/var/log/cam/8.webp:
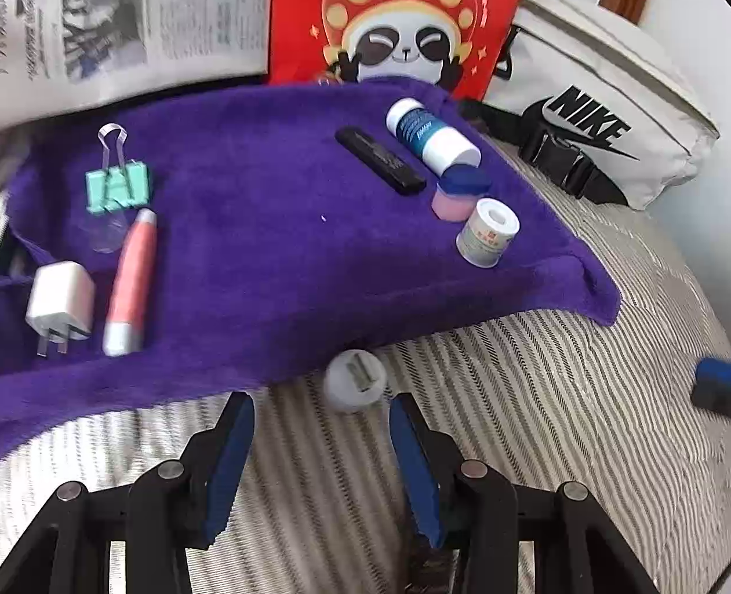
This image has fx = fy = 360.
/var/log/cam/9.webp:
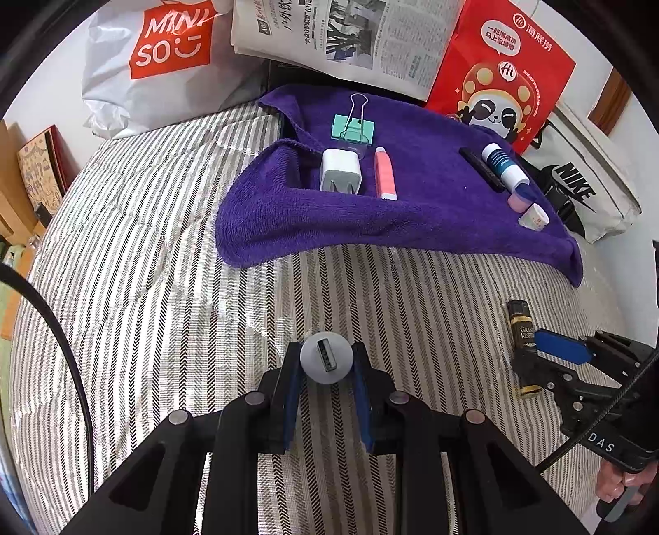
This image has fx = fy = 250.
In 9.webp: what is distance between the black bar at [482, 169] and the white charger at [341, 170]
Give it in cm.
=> Around 21.8 centimetres.
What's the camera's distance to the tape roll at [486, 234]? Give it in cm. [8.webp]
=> Around 19.0 centimetres.
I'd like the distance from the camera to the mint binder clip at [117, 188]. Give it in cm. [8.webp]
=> Around 17.3 centimetres.
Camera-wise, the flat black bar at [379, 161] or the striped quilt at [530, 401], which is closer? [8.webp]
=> The striped quilt.
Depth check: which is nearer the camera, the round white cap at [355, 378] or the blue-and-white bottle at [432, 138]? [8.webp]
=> The round white cap.
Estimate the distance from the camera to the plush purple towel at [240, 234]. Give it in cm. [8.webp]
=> Around 18.5 centimetres.
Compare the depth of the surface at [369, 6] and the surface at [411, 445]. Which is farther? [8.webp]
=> The surface at [369, 6].
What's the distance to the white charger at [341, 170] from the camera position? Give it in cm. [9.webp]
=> Around 15.8 centimetres.
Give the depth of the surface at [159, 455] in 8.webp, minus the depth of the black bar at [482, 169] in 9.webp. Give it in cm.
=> -13.1 centimetres.
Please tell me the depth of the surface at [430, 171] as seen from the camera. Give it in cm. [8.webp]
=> Around 25.5 centimetres.
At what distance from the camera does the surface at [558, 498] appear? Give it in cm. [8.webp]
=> Around 6.8 centimetres.
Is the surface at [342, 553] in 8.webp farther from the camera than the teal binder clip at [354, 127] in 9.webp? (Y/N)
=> N.
